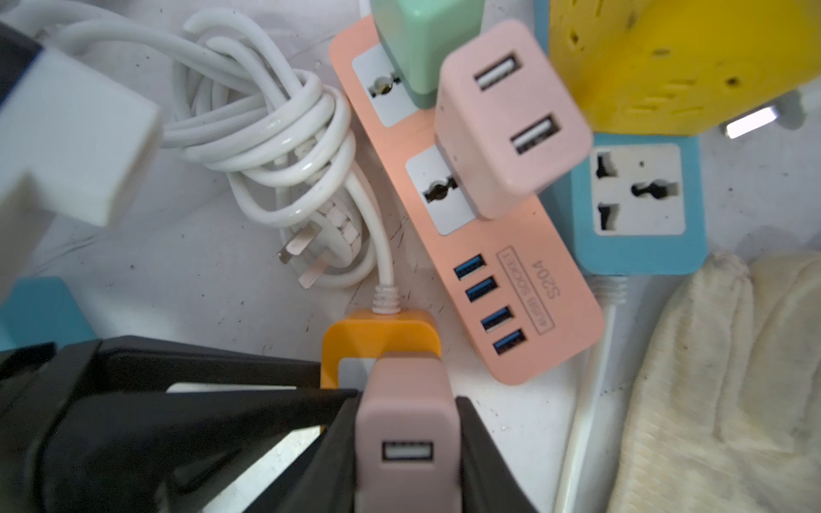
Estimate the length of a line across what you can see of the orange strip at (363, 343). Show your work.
True size ≈ 4.7 cm
Opposite edges: (322, 356), (433, 323)
Size in pixels = √((433 - 322)² + (356 - 323)²) = 116 px
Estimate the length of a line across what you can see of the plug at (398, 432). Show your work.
True size ≈ 2.5 cm
Opposite edges: (354, 433), (460, 432)
Size in pixels = √((460 - 354)² + (433 - 432)²) = 106 px
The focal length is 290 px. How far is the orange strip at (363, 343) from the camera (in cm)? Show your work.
Depth = focal length × true size / size in pixels = 290 × 4.7 / 116 = 11.8 cm
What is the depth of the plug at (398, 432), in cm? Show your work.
Depth = focal length × true size / size in pixels = 290 × 2.5 / 106 = 6.8 cm
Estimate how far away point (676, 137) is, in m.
0.113
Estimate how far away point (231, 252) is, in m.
0.158
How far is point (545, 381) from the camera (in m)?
0.140
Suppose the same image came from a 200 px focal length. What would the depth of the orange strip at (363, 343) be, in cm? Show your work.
Depth = focal length × true size / size in pixels = 200 × 4.7 / 116 = 8.1 cm
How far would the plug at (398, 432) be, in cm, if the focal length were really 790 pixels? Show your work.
Depth = focal length × true size / size in pixels = 790 × 2.5 / 106 = 18.6 cm
